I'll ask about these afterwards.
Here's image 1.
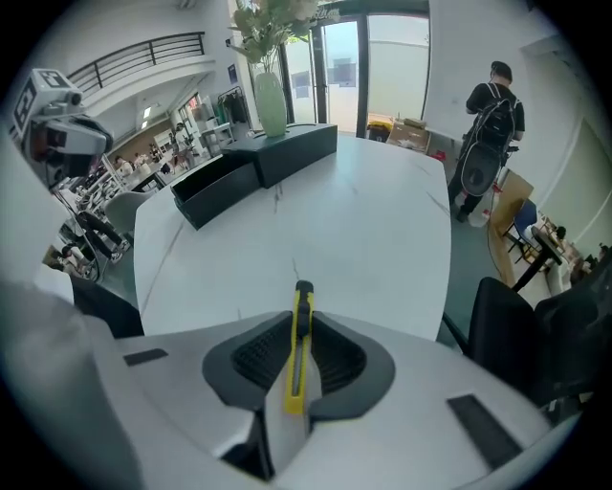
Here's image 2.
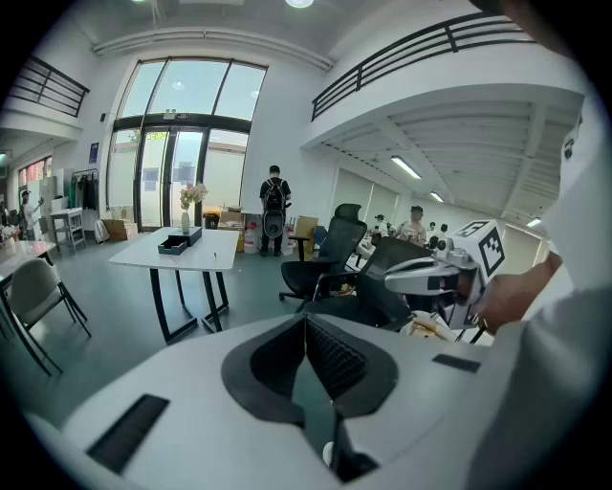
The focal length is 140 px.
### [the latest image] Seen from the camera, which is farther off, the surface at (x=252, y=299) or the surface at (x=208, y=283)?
the surface at (x=252, y=299)

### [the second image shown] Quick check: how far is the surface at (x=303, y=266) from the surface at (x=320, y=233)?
about 251.5 cm

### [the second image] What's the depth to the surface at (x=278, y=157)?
about 301.0 cm

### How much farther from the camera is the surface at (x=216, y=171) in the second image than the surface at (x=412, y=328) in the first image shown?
269.6 cm

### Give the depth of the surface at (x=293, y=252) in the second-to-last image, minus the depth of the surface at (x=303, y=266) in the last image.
-133.2 cm

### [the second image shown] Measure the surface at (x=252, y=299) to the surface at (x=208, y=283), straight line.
about 82.7 cm

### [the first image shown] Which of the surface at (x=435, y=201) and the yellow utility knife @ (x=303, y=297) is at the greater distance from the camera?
the surface at (x=435, y=201)

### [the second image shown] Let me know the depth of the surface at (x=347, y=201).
about 425.3 cm

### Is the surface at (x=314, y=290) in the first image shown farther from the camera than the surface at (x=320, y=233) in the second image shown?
no

